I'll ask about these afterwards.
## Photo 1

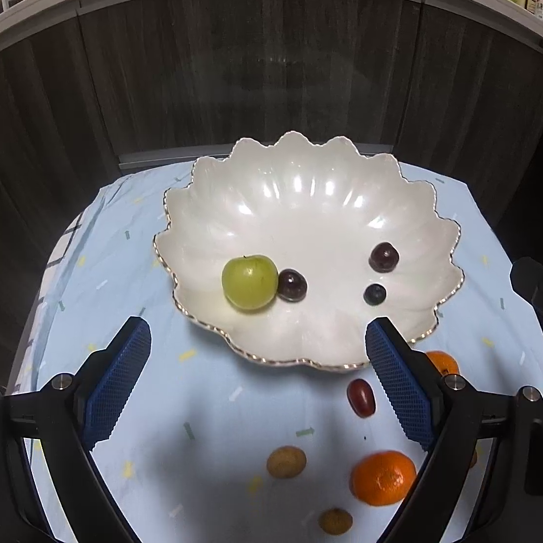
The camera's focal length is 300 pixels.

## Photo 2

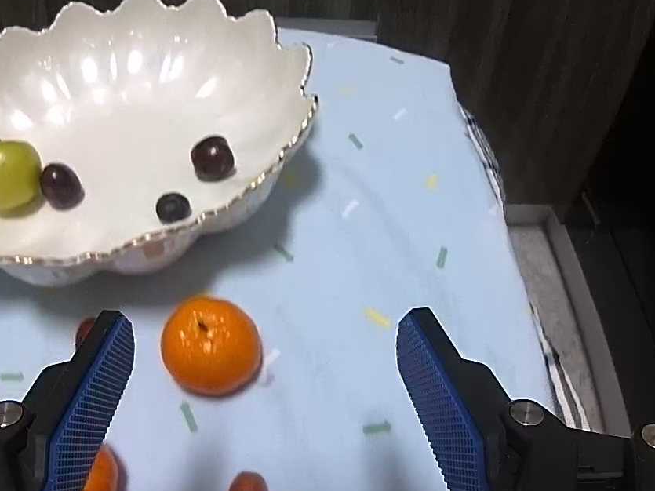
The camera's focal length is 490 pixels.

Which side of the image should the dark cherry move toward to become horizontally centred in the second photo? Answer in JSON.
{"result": "right"}
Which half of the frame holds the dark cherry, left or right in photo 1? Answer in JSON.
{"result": "right"}
